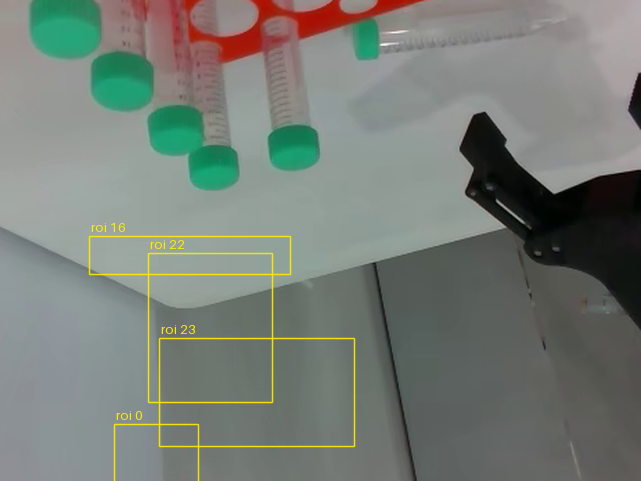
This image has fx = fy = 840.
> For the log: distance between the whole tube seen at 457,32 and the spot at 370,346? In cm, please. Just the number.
169.1
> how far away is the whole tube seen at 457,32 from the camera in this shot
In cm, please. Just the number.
48.5
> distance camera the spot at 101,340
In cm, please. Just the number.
75.9
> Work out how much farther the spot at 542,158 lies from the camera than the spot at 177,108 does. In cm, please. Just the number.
35.1
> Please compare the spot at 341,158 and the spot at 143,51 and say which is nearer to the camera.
spot at 143,51
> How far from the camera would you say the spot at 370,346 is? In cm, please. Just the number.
213.1
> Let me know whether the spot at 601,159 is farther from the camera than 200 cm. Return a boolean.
false
